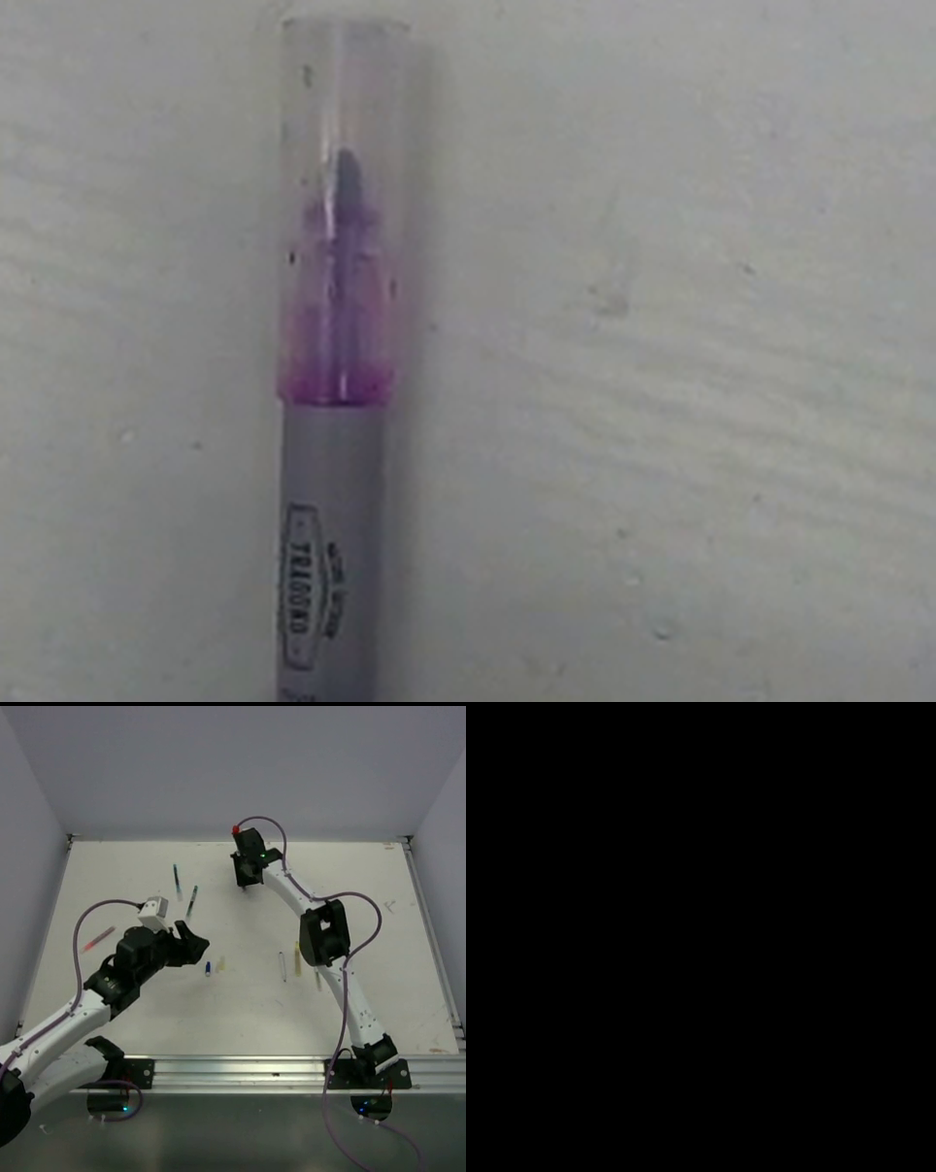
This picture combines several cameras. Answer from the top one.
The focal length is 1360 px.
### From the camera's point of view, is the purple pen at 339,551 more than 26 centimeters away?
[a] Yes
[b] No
b

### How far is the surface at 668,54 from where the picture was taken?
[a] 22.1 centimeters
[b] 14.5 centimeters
b

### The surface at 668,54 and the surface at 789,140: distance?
1.5 centimeters

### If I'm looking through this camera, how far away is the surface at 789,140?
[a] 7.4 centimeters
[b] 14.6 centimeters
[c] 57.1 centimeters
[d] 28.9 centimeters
b

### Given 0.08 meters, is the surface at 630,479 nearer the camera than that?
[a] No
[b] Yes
a

